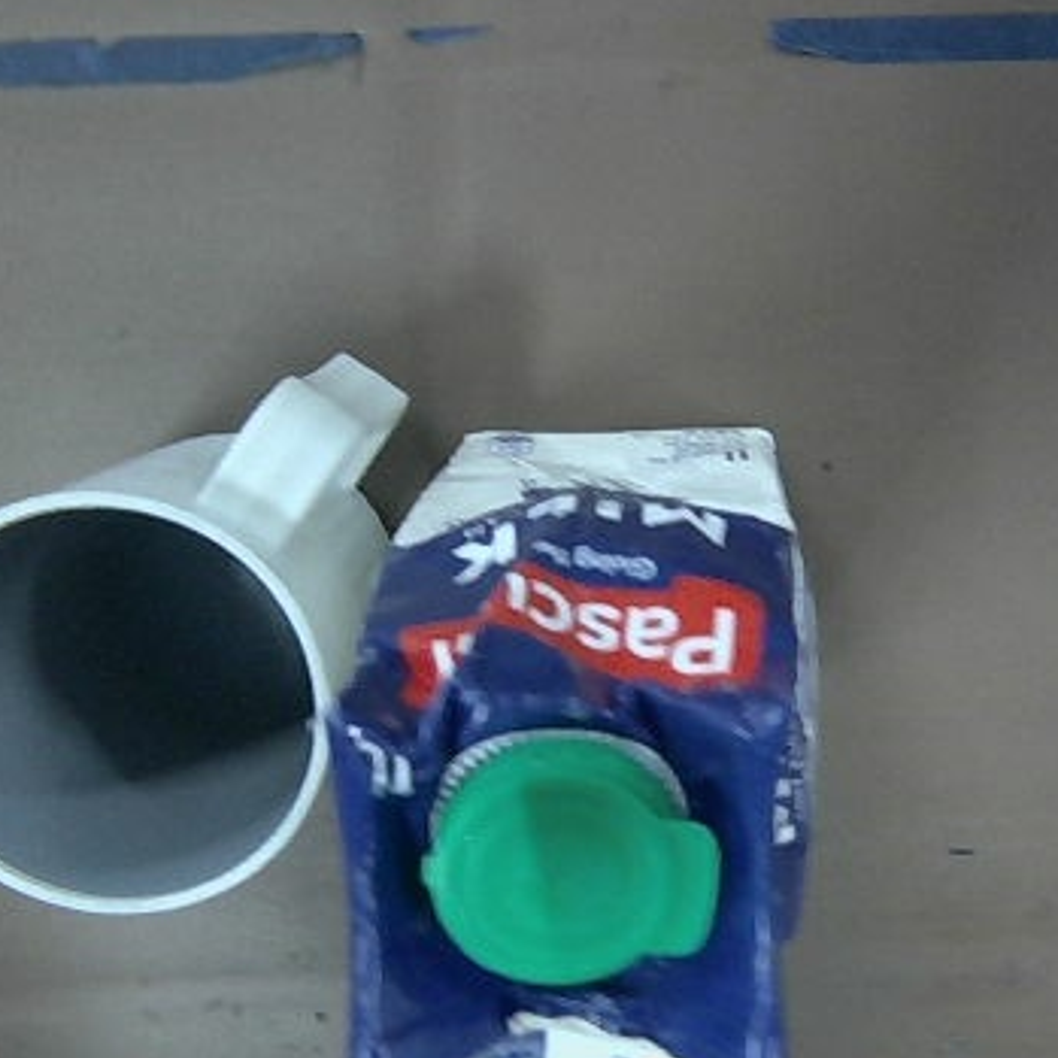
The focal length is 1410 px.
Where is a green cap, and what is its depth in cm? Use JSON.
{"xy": [568, 868], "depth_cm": 17.0}
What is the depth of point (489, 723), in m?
0.17
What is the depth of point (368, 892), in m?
0.17
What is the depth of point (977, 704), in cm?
36.6
